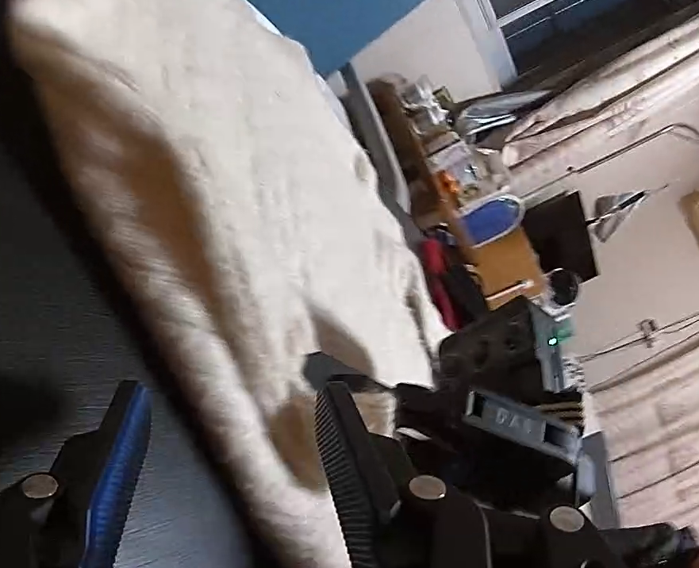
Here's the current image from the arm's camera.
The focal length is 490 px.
1. Work out whether the cluttered desk at (464, 202) or the surface at (237, 439) is the more distant one.
The cluttered desk at (464, 202) is the farther one.
2. What is the depth separation between the surface at (508, 419) and the surface at (632, 323), the farther of the two, in centimeters?
Something like 268.3 cm.
3. What is the distance between the camera and the surface at (497, 228), in centimeters?
I'd say 227.7 cm.
